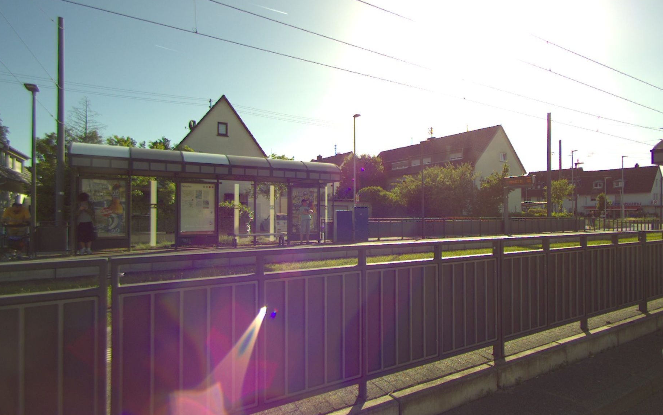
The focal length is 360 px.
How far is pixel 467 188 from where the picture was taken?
36.0 metres

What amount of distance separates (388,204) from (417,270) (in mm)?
27901

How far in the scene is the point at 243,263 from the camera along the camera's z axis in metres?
9.31

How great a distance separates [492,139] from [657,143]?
1486 inches

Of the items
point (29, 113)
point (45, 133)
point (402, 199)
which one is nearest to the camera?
point (29, 113)

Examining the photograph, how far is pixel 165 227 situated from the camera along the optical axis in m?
20.6

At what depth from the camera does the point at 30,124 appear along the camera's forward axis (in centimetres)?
1026

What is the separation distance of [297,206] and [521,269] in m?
11.0

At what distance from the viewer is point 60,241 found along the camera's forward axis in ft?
35.1

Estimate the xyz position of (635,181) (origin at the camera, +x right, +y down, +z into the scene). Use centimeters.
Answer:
(6073, -490, 7054)

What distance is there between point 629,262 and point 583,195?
89.6 meters

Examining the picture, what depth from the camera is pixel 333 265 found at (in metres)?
8.93

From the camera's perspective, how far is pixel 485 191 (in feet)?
113

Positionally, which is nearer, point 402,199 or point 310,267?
point 310,267

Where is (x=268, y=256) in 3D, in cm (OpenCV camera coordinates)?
(-193, 144, 1099)

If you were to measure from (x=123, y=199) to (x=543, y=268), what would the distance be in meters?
11.8

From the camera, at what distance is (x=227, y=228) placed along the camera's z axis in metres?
22.6

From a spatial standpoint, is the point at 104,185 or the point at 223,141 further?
the point at 223,141

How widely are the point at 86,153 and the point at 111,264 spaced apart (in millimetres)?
2970

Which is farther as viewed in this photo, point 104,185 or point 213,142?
point 213,142

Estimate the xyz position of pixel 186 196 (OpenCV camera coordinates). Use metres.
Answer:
(-5.00, -0.35, 12.33)

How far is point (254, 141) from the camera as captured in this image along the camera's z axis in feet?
93.4

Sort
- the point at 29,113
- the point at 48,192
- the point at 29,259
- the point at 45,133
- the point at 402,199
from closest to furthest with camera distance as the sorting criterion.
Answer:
the point at 29,259 → the point at 29,113 → the point at 48,192 → the point at 45,133 → the point at 402,199
